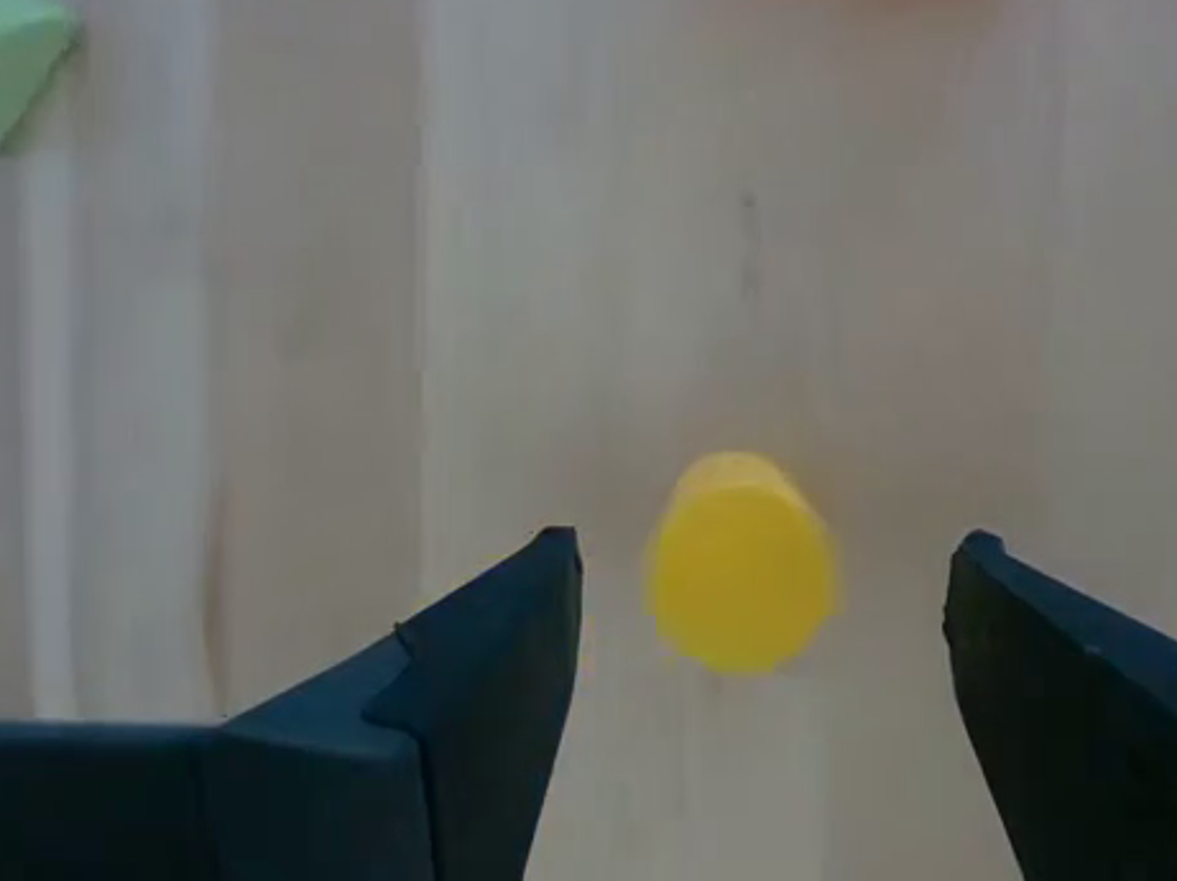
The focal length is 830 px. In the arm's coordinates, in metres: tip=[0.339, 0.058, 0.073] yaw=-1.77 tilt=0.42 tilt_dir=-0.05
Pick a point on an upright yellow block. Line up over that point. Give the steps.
Upright yellow block: pixel (739, 563)
Spot straight below the gripper: (758, 564)
Offset right in the image: about -0.003 m
Offset up in the image: about 0.000 m
Image right, in the arm's axes = (cos(yaw), sin(yaw)) = (cos(-1.77), sin(-1.77)) = (-0.198, -0.980)
Image up, in the arm's axes = (-sin(yaw), cos(yaw)) = (0.980, -0.198)
Move = offset right * image right + offset up * image up = -0.003 * (-0.198, -0.980) + 0.000 * (0.980, -0.198) = (0.001, 0.003) m
New position = tip + move = (0.339, 0.058) + (0.001, 0.003) = (0.340, 0.061) m
Length of the move = sqrt(0.001^2 + 0.003^2) = 0.003 m
Already lined up (within 0.02 m)? 0.003 < 0.02, so yes
